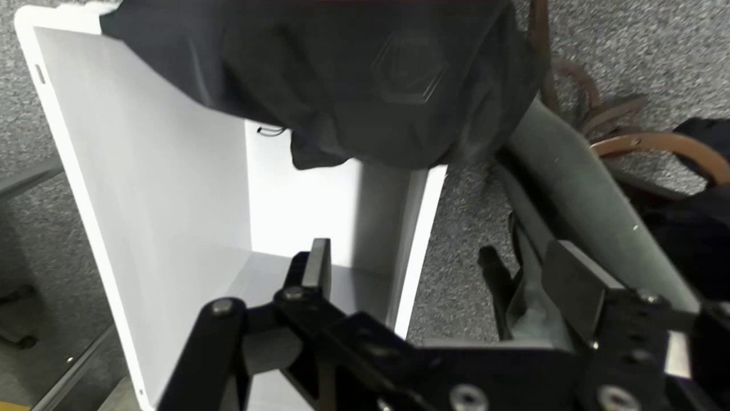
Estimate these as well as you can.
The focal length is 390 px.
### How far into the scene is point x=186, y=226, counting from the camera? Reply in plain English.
Point x=186, y=226 has a depth from the camera of 65.7 cm.

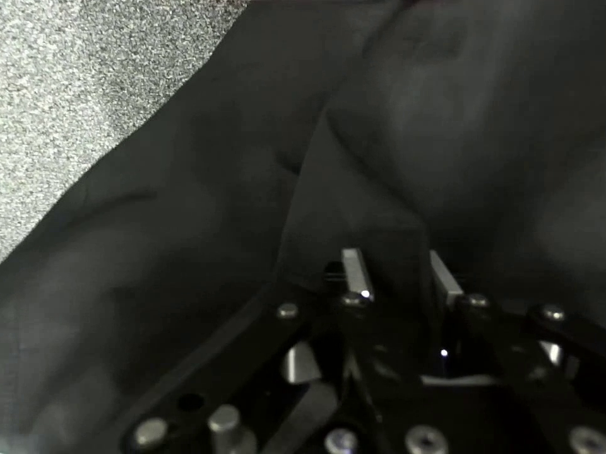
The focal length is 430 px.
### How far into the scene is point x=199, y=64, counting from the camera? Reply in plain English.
Point x=199, y=64 has a depth from the camera of 82.9 cm.

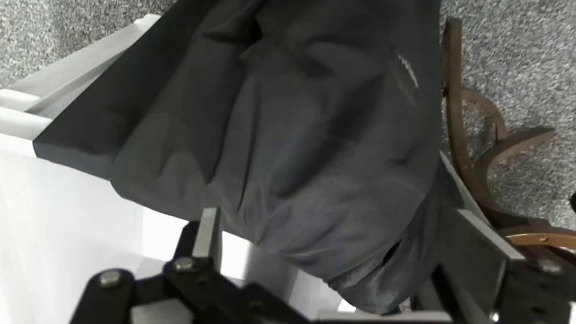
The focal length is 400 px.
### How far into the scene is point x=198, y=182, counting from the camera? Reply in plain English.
Point x=198, y=182 has a depth from the camera of 31.0 cm.

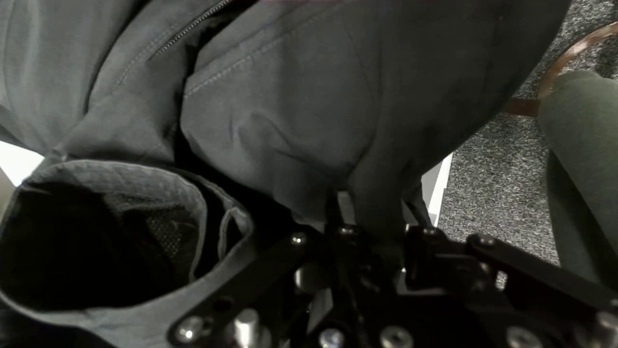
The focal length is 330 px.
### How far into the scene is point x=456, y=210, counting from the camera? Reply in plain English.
Point x=456, y=210 has a depth from the camera of 99.0 cm.

